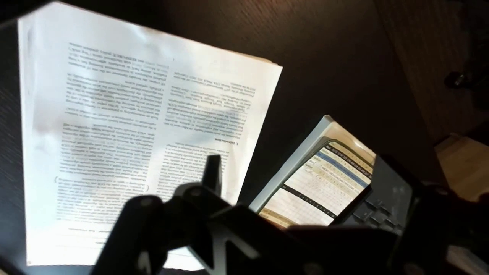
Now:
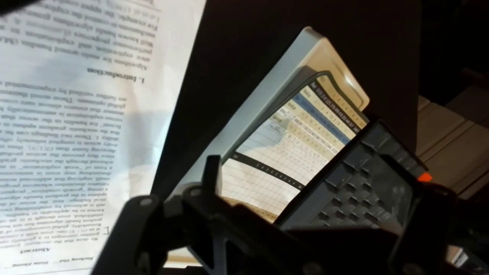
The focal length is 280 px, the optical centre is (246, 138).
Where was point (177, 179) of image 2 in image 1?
[250, 200]
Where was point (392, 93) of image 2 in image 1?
[407, 154]
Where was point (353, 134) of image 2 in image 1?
[369, 180]
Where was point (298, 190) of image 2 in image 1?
[332, 218]
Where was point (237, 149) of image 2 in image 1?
[285, 183]
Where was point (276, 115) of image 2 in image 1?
[307, 163]
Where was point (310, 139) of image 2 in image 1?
[335, 181]
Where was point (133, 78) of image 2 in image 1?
[233, 143]
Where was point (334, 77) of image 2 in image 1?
[344, 143]
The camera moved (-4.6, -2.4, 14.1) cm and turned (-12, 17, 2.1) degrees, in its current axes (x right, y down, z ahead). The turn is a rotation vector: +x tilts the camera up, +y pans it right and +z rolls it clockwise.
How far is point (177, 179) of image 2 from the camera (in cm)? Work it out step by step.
Match in image 1: (250, 200)
Lens distortion: small
Corrected for the turn = (250, 200) rotated by (12, -17, -2.1) degrees = (167, 143)
Disparity in y = 143 − 179 = -36 px
Pixels from centre = 143 − 138 = 5 px
Depth = (focal length × move down − pixels from centre × move ahead) ÷ disparity = (280 × (-2.4) − 5 × 14.1) ÷ (-36) = (-672 − 70.5) ÷ (-36) = -742.5 ÷ (-36) = 20.6 cm
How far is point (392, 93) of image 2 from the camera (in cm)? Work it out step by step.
Match in image 1: (407, 154)
Lens distortion: small
Corrected for the turn = (407, 154) rotated by (12, -17, -2.1) degrees = (310, 92)
Disparity in x = 310 − 392 = -82 px
Pixels from centre = 310 − 246 = 64 px
Depth = (focal length × move right − pixels from centre × move ahead) ÷ disparity = (280 × (-4.6) − 64 × 14.1) ÷ (-82) = (-1288 − 902.4) ÷ (-82) = -2190.4 ÷ (-82) = 26.7 cm
